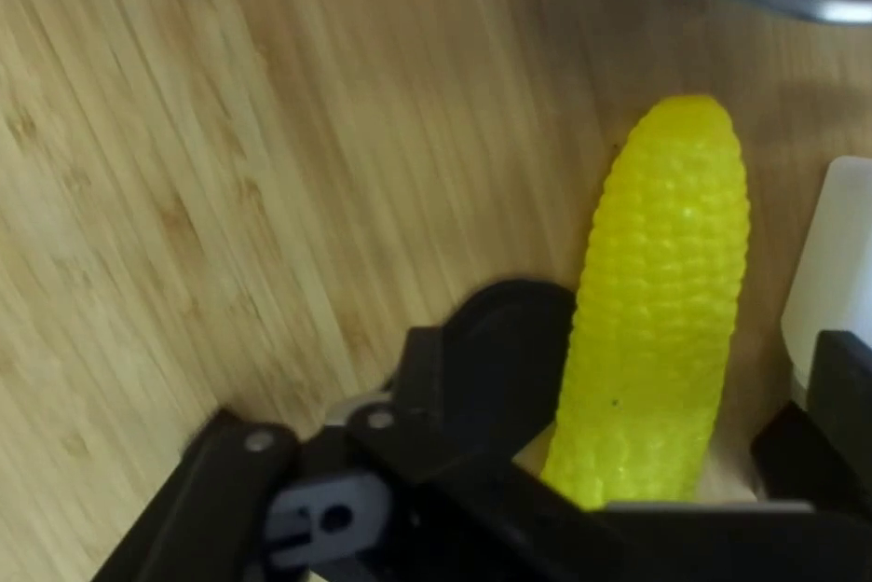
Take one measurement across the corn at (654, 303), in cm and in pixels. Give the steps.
True span ~ 4.2 cm
Endpoints: (577, 288), (736, 320)
Apparent span = sqrt((736 - 577)**2 + (320 - 288)**2) = 162 px
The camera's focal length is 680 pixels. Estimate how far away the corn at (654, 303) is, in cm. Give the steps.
Depth = focal length * true span / apparent span = 680 * 4.2 / 162 = 17.6 cm
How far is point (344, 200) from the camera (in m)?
0.20
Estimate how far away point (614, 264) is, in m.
0.18
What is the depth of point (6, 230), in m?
0.21
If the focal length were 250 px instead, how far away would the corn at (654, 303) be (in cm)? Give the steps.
Depth = focal length * true span / apparent span = 250 * 4.2 / 162 = 6.5 cm
